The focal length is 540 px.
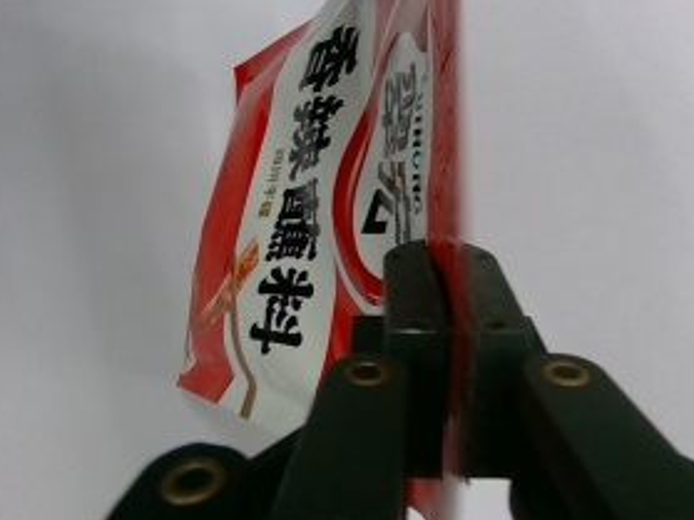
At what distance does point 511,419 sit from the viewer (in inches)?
2.99

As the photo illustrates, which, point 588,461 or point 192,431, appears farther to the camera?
point 192,431

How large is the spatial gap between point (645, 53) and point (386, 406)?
31.3cm

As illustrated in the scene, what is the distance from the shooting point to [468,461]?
0.255 feet

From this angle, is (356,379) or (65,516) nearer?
(356,379)

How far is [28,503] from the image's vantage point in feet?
0.774

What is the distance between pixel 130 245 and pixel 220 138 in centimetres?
6.8

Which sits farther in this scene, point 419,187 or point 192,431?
point 192,431

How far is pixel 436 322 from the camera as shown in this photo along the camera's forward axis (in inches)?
3.20

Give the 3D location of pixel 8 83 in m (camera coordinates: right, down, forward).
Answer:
(-0.171, -0.090, 0.286)

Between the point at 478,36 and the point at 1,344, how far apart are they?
0.928ft

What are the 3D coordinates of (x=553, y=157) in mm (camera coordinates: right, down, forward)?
(109, -54, 277)

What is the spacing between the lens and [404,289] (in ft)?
0.297

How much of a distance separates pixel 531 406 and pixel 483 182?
21.9cm

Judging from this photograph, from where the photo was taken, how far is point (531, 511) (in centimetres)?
7.0

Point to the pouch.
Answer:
(299, 202)

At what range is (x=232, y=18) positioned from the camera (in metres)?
0.296

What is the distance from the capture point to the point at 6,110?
28.2 centimetres
